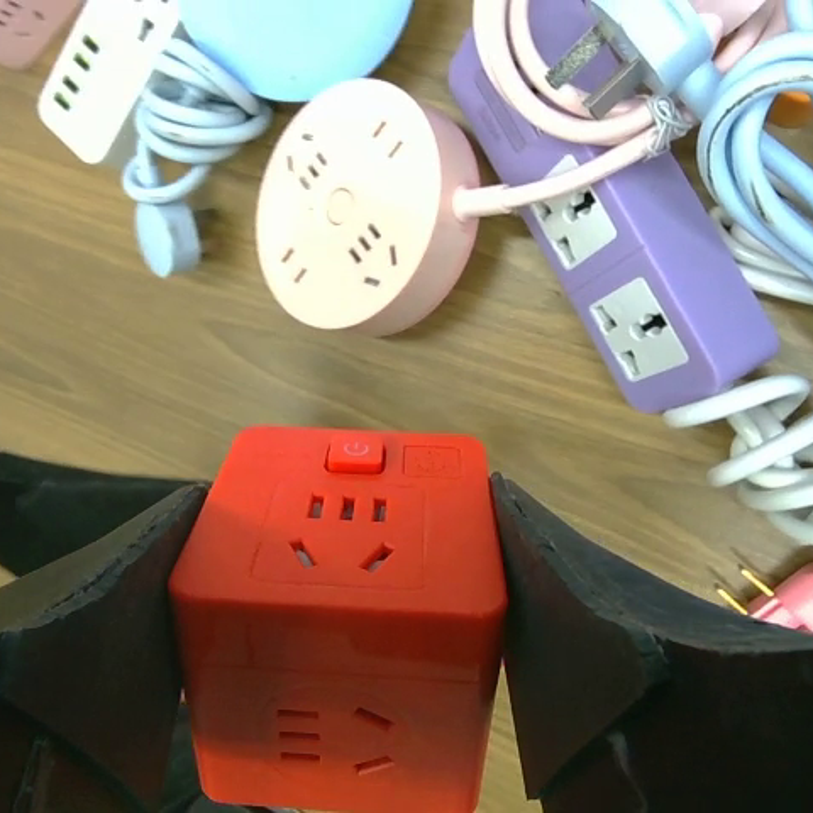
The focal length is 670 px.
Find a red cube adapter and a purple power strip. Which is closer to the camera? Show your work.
Red cube adapter: pixel (339, 591), depth ~ 11.4 cm
Purple power strip: pixel (678, 326), depth ~ 22.5 cm
Comparison: 11.4 < 22.5
Closer: red cube adapter
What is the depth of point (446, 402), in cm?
31.1
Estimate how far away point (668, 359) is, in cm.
23.6
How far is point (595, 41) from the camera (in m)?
0.194
